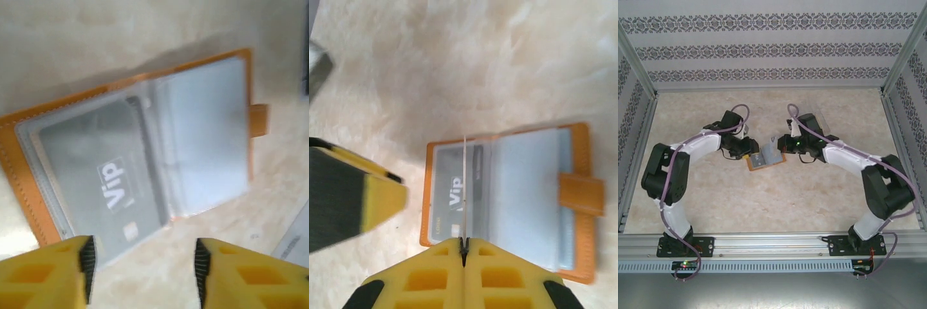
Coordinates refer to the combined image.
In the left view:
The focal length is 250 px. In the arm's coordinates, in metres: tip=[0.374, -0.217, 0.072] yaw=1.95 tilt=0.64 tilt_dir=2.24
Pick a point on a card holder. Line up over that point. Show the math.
Card holder: at (24, 174)
Going straight down, the gripper lands at: (91, 201)
Offset right in the picture ≈ -0.030 m
Offset up in the picture ≈ 0.020 m
Picture right, in the arm's axes = (cos(yaw), sin(yaw)) = (cos(1.95), sin(1.95)) = (-0.370, 0.929)
Picture up, in the arm's axes = (-sin(yaw), cos(yaw)) = (-0.929, -0.370)
Move = offset right × picture right + offset up × picture up = -0.030 × (-0.370, 0.929) + 0.020 × (-0.929, -0.370) = (-0.007, -0.035) m
Goal = tip + move = (0.374, -0.217) + (-0.007, -0.035) = (0.367, -0.252) m
Distance to move = √((-0.007)² + (-0.035)²) = 0.036 m
Lined up already (within 0.02 m)? 0.036 ≥ 0.02, so no
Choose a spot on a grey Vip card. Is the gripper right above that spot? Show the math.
Grey Vip card: at (101, 174)
Going straight down, the gripper lands at: (91, 201)
Offset right in the picture ≈ 0.006 m
Offset up in the picture ≈ 0.014 m
Picture right, in the arm's axes = (cos(yaw), sin(yaw)) = (cos(1.95), sin(1.95)) = (-0.370, 0.929)
Picture up, in the arm's axes = (-sin(yaw), cos(yaw)) = (-0.929, -0.370)
Move = offset right × picture right + offset up × picture up = 0.006 × (-0.370, 0.929) + 0.014 × (-0.929, -0.370) = (-0.015, 0.000) m
Goal = tip + move = (0.374, -0.217) + (-0.015, 0.000) = (0.359, -0.217) m
Distance to move = √((-0.015)² + 0.000²) = 0.015 m
Lined up (within 0.02 m)? 0.015 < 0.02, so yes
